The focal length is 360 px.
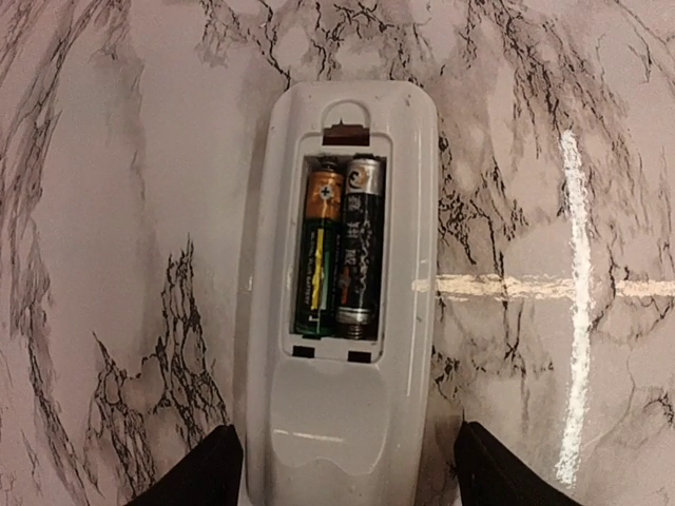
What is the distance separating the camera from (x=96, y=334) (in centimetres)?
11.5

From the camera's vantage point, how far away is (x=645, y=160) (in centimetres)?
9.6

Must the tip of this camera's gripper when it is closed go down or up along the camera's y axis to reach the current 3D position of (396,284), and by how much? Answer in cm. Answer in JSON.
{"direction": "up", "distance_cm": 4.7}

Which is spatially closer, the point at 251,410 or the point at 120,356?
the point at 251,410

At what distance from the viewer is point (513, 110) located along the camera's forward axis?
0.105m

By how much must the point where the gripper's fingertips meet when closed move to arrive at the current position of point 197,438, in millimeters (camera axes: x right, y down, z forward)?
(-52, 8, 13)

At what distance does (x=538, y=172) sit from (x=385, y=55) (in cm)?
6.7

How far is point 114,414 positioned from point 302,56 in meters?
0.155

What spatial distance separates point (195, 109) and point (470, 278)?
0.115 meters

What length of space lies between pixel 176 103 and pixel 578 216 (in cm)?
15.3

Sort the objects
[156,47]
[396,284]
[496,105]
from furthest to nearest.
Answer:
[156,47] > [496,105] > [396,284]

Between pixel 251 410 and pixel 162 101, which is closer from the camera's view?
pixel 251 410

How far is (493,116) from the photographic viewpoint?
0.106m

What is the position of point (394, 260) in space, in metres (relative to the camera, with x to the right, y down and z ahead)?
(0.012, 0.000, 0.085)

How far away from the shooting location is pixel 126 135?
124mm

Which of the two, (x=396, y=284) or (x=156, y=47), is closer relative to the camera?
(x=396, y=284)

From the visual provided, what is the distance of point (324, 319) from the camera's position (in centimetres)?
8.6

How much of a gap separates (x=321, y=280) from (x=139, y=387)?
84 mm

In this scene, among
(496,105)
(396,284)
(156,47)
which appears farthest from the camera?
(156,47)

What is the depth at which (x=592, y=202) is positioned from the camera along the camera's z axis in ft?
0.322

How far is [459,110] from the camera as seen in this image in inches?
4.22

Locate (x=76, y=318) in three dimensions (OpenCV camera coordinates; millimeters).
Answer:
(-111, 24, 117)

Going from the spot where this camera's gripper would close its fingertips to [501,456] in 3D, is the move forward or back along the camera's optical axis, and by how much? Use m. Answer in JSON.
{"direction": "back", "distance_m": 0.024}

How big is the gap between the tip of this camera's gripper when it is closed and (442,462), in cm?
3.1

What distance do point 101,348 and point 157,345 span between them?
3.0 cm

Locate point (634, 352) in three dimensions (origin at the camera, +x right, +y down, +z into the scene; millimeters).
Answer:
(98, 31, 90)

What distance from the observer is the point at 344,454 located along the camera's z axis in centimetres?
7.9
